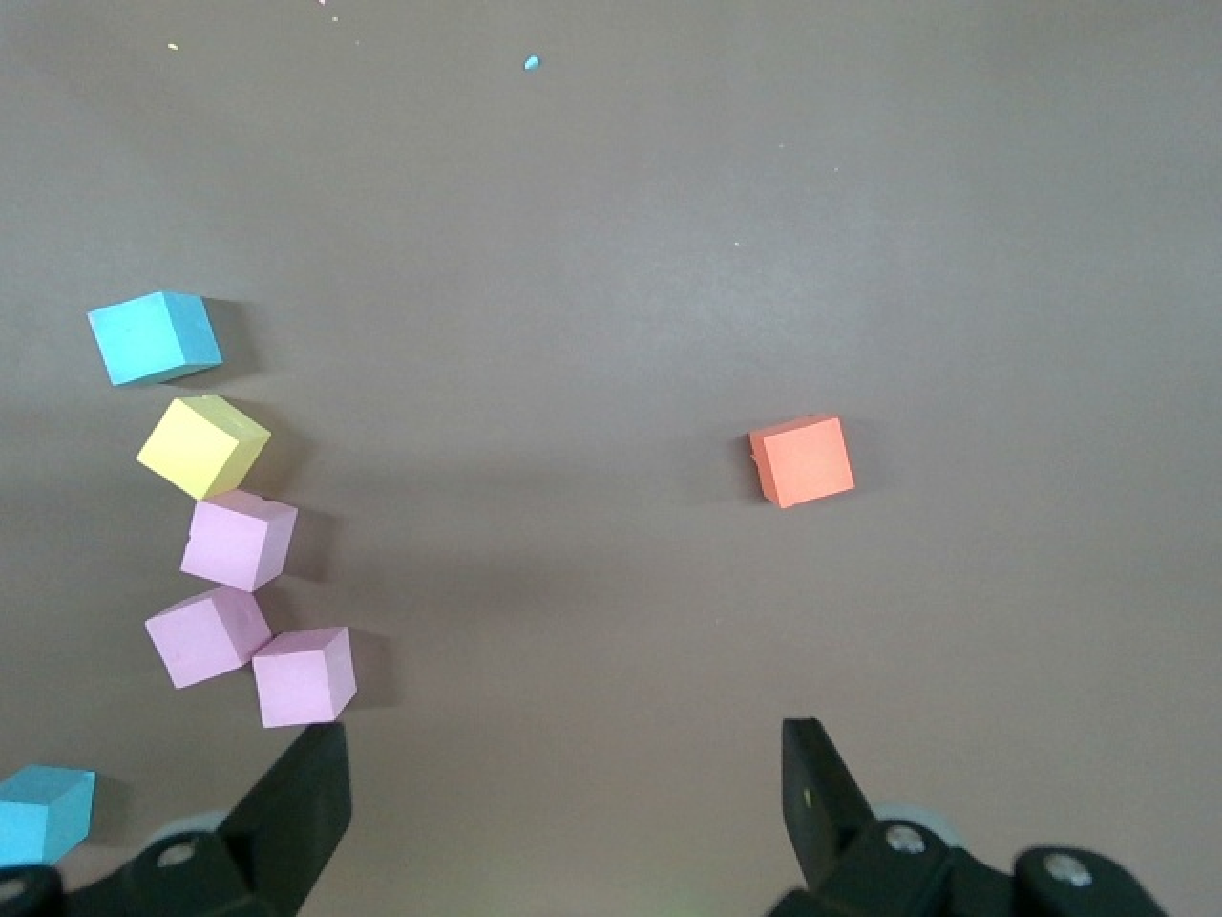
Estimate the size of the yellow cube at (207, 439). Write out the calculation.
True size ≈ 7.7 cm
Edge pixels: (177, 487), (230, 405)
Size in pixels = √((230 − 177)² + (487 − 405)²) = 98 px
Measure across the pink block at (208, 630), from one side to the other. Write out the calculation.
True size ≈ 6.6 cm
Edge pixels: (192, 598), (229, 672)
Size in pixels = √((229 − 192)² + (672 − 598)²) = 83 px
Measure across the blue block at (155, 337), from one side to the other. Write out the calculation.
True size ≈ 6.5 cm
Edge pixels: (143, 297), (168, 379)
Size in pixels = √((168 − 143)² + (379 − 297)²) = 86 px
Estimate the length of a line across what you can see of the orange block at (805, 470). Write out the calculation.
True size ≈ 6.5 cm
Edge pixels: (791, 420), (813, 499)
Size in pixels = √((813 − 791)² + (499 − 420)²) = 82 px
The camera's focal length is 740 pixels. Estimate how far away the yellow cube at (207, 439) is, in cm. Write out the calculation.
Depth = focal length × true size / size in pixels = 740 × 7.7 / 98 = 58.1 cm
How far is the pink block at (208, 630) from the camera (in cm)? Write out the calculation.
Depth = focal length × true size / size in pixels = 740 × 6.6 / 83 = 58.8 cm
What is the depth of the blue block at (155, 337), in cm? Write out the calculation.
Depth = focal length × true size / size in pixels = 740 × 6.5 / 86 = 55.9 cm
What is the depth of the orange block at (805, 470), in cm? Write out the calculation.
Depth = focal length × true size / size in pixels = 740 × 6.5 / 82 = 58.7 cm
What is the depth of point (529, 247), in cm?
61.2
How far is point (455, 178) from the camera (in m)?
0.604
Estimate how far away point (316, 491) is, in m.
0.641
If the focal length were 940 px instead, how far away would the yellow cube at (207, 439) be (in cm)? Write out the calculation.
Depth = focal length × true size / size in pixels = 940 × 7.7 / 98 = 73.9 cm
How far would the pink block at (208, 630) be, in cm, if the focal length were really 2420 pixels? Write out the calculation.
Depth = focal length × true size / size in pixels = 2420 × 6.6 / 83 = 192.4 cm
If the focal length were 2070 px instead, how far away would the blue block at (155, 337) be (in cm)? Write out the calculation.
Depth = focal length × true size / size in pixels = 2070 × 6.5 / 86 = 156.5 cm
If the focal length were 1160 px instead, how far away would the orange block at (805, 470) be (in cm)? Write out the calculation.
Depth = focal length × true size / size in pixels = 1160 × 6.5 / 82 = 92.0 cm
